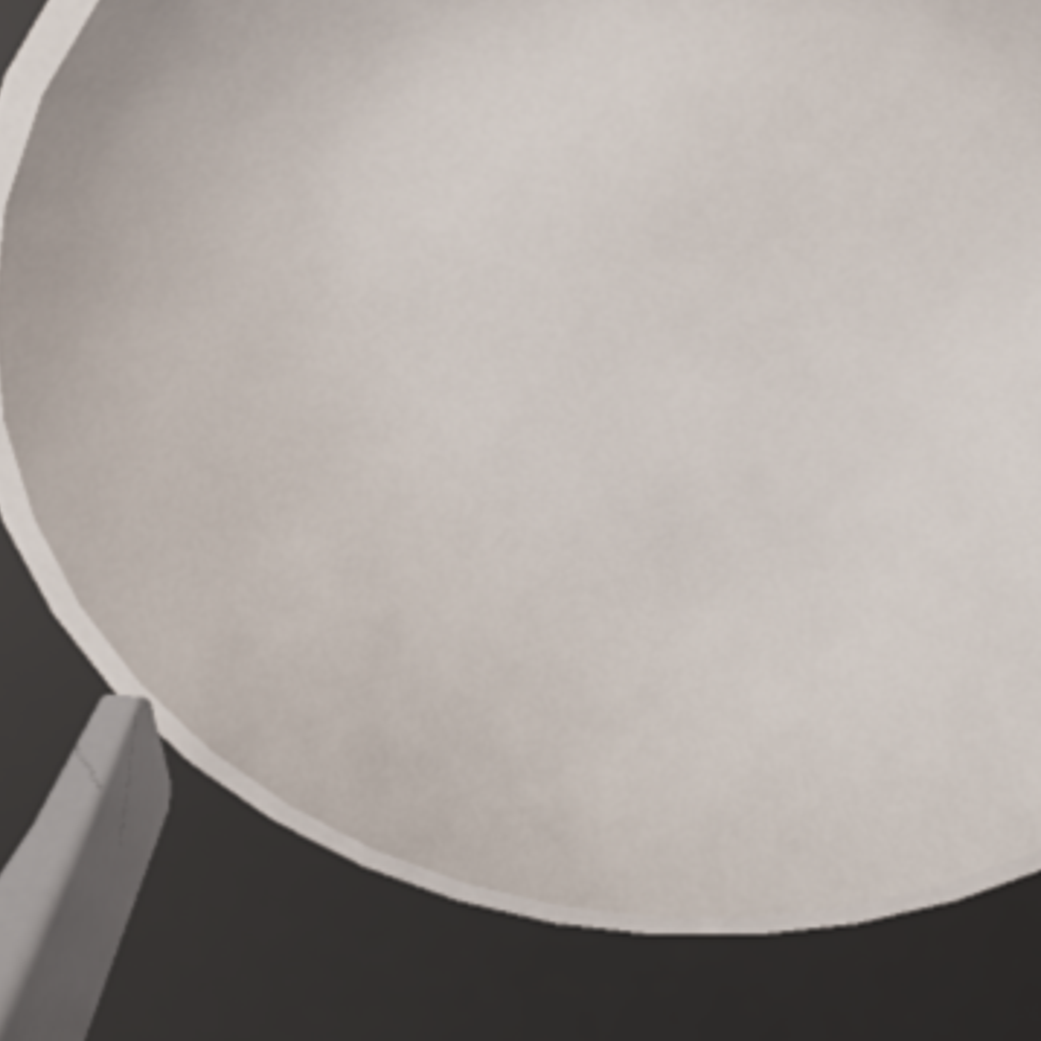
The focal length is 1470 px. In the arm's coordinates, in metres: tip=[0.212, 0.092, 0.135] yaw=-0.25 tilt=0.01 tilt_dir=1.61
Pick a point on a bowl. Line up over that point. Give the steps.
Bowl: at (716, 298)
Where the gripper would land: (748, 405)
Error right in the picture ≈ -0.004 m
Error up in the picture ≈ 0.013 m
Picture right, in the arm's axes = (cos(yaw), sin(yaw)) = (cos(-0.25), sin(-0.25)) = (0.969, -0.247)
Picture up, in the arm's axes = (-sin(yaw), cos(yaw)) = (0.247, 0.969)
Move = error right × picture right + error up × picture up = -0.004 × (0.969, -0.247) + 0.013 × (0.247, 0.969) = (-0.001, 0.014) m
Goal = tip + move = (0.212, 0.092) + (-0.001, 0.014) = (0.211, 0.106) m
Distance to move = √((-0.001)² + 0.014²) = 0.014 m
Lined up before the move (within 0.02 m)? 0.014 < 0.02, so yes
